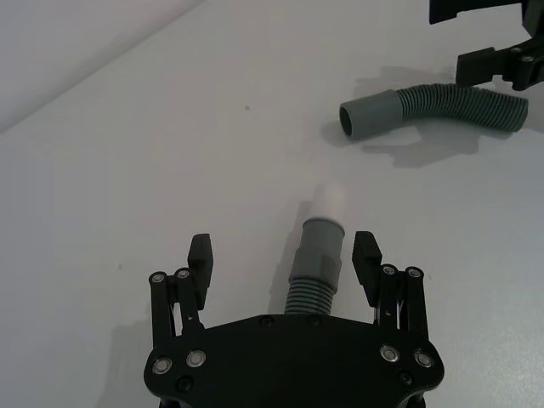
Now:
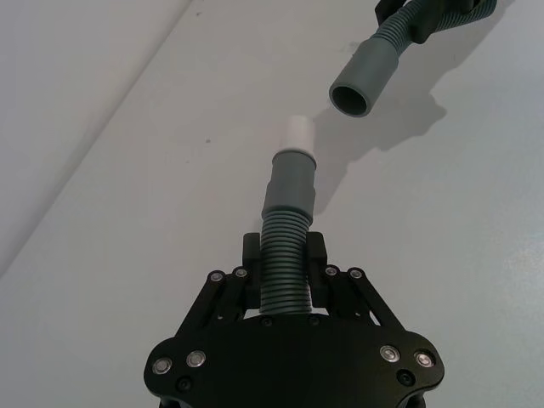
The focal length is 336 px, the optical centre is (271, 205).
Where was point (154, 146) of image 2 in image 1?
[198, 93]
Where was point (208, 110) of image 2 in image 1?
[274, 78]
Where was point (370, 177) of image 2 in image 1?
[437, 234]
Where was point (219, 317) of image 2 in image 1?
on the gripper
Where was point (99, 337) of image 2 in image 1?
[47, 298]
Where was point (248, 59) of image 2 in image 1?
[337, 39]
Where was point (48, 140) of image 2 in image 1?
[84, 38]
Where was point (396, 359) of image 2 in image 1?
on the gripper
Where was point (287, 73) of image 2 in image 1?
[376, 72]
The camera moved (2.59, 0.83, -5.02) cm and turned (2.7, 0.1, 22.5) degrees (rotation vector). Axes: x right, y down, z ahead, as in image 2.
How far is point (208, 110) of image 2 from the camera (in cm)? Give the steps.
Same point in image 1: (274, 78)
Lens distortion: small
With the camera's turn undone = (274, 78) rotated by (-2.7, -0.1, -22.5) degrees = (228, 104)
Shift in x = 228 - 208 = 20 px
Pixels from centre = 228 - 271 = -43 px
Depth = (focal length * move right - pixels from centre * move ahead) / shift = (336 * 2.59 - (-43) * (-5.02)) / 20 = (870.24 - 215.86) / 20 = 654.38 / 20 = 32.7 cm
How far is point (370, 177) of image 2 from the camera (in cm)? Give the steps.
Same point in image 1: (437, 234)
Lens distortion: small
With the camera's turn undone = (437, 234) rotated by (-2.7, -0.1, -22.5) degrees = (438, 184)
Shift in x = 438 - 370 = 68 px
Pixels from centre = 438 - 271 = 167 px
Depth = (focal length * move right - pixels from centre * move ahead) / shift = (336 * 2.59 - 167 * (-5.02)) / 68 = (870.24 - (-838.34)) / 68 = 1708.58 / 68 = 25.1 cm
